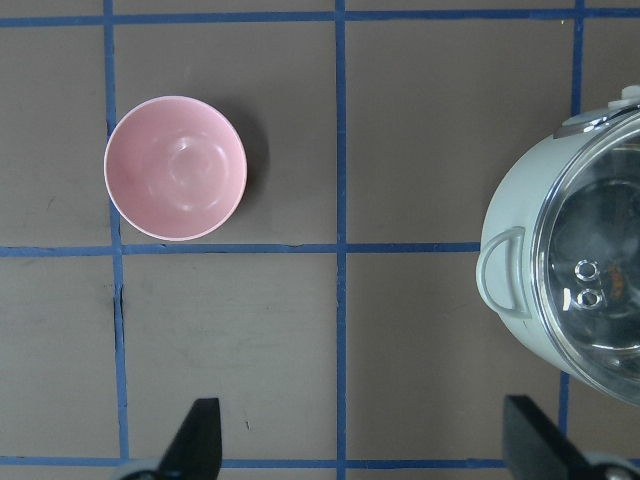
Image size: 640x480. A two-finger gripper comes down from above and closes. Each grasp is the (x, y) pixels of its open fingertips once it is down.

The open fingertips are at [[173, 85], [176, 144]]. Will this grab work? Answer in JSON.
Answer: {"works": true}

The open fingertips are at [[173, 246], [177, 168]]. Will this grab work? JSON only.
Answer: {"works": true}

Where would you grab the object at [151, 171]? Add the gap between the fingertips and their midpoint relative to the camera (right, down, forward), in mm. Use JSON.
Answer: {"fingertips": [[169, 247], [182, 183]], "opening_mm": 66, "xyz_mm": [-150, -24, 467]}

